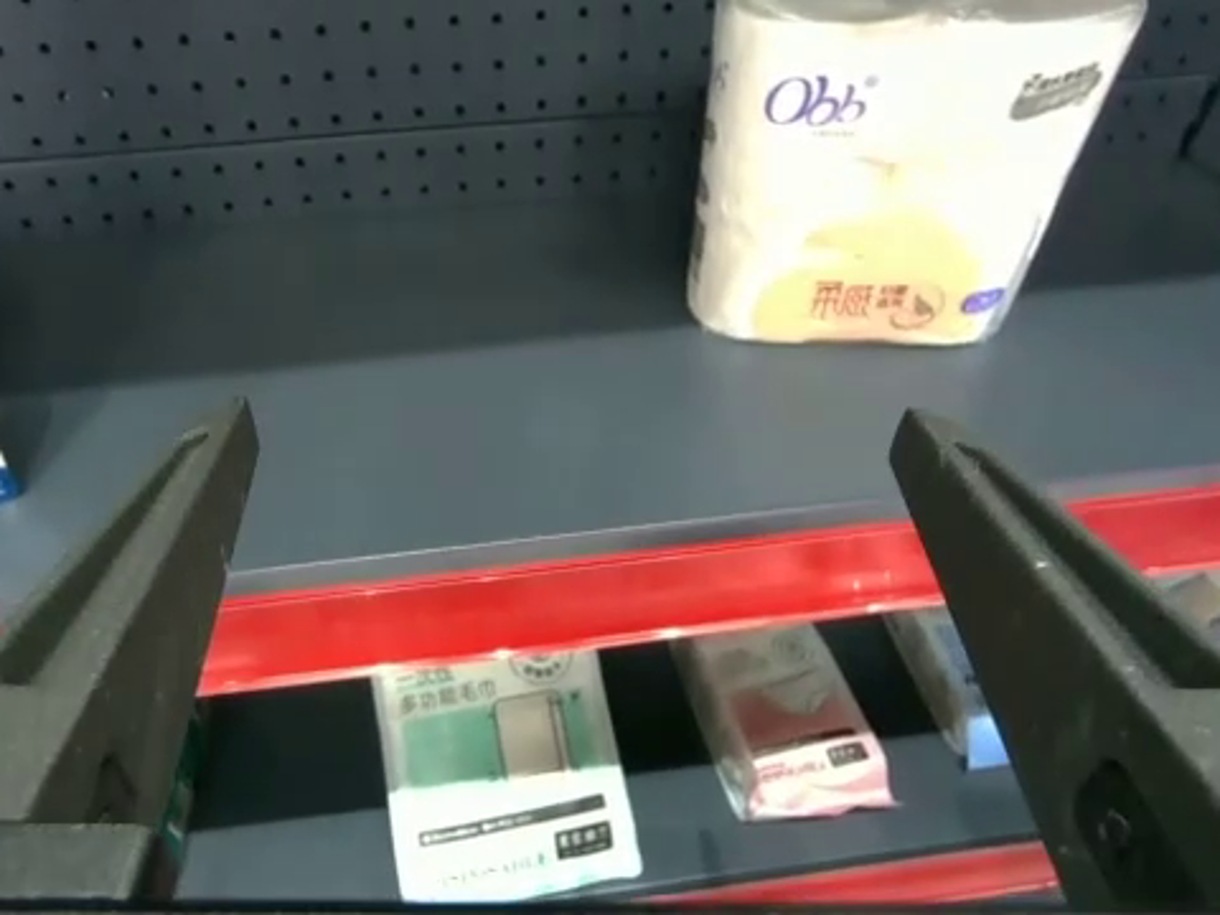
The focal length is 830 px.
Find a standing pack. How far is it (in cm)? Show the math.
Position in the image: (901, 166)
Edges: (700, 172), (1068, 172)
Size in the image = 1068 - 700 = 368 px
Real size ≈ 15.3 cm
Distance from the camera = focal length * real size / size in the image = 830 * 15.3 / 368 = 34.5 cm
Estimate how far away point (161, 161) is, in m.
0.497
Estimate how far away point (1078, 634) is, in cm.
8.4
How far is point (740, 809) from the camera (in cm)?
64.3
